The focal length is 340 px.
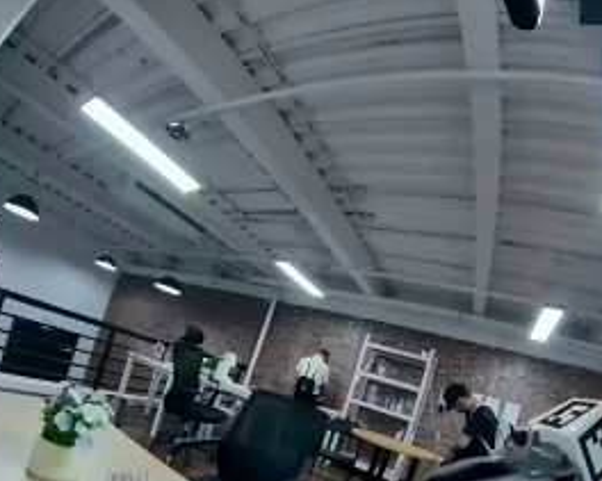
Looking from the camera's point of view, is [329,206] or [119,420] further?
[329,206]

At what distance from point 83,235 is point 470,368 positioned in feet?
18.780

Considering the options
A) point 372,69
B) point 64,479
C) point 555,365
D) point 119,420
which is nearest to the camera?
point 64,479

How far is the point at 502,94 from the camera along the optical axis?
2.003 metres

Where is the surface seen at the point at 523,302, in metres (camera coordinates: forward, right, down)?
(3.717, 2.623, 0.612)

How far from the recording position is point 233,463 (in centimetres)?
155.6

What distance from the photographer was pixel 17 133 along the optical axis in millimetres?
3749

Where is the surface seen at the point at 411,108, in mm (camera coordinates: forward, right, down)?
(2403, 762, -932)

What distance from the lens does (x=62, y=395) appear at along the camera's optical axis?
521 millimetres

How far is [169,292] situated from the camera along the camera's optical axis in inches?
182.71

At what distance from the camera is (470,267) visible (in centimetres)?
402.7

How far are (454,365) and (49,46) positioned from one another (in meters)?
5.683

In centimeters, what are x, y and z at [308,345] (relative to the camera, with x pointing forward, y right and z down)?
(471.7, 12.9, 146.9)

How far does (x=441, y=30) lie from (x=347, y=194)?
1943mm

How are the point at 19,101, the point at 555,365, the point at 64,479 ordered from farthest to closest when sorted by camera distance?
the point at 555,365 → the point at 19,101 → the point at 64,479

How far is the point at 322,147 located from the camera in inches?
120.64

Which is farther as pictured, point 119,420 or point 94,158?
point 94,158

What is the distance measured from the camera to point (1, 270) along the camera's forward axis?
3.681 meters

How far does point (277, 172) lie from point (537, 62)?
1973mm

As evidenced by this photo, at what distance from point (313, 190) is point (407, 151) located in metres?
0.945

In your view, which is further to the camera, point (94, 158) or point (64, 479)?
point (94, 158)

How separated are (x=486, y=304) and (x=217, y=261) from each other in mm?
3748

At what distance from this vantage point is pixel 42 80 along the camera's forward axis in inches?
109.66
